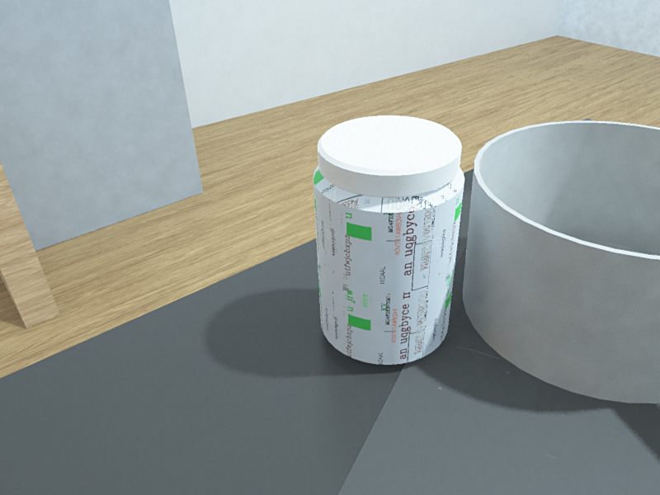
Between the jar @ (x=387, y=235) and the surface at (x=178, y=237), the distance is 175.9 cm.
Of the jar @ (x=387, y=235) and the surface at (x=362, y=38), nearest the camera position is the jar @ (x=387, y=235).
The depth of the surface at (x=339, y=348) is 33.4 cm.
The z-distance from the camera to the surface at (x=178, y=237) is 194.5 cm.
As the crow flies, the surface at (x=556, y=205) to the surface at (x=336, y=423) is 24.1 cm.
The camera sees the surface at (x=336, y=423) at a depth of 29.9 cm.
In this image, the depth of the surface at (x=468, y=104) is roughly 294.9 cm.
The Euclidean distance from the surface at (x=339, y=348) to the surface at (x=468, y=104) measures 283.2 cm.
